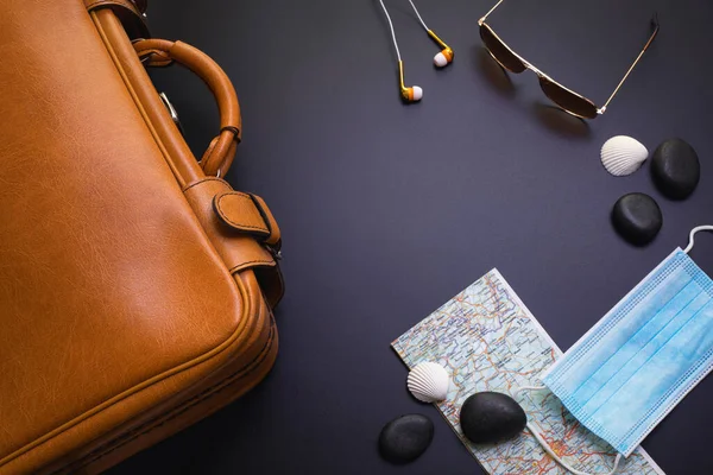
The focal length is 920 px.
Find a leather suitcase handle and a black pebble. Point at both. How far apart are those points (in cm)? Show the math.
Leather suitcase handle: at (216, 87), depth ~ 73.8 cm
Black pebble: at (491, 418), depth ~ 75.7 cm
Gap in the image plane ~ 35.0 cm
Depth gap = 75.7 - 73.8 = 1.9 cm
Straight-line distance = sqrt(gap in the image plane**2 + depth gap**2) = sqrt(35.0**2 + 1.9**2) = 35.1 cm
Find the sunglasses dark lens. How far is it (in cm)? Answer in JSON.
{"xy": [568, 100], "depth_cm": 81.4}
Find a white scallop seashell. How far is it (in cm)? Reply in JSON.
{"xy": [623, 154], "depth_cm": 81.4}
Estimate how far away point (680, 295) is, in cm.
79.3
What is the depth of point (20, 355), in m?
0.64
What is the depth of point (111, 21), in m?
0.73
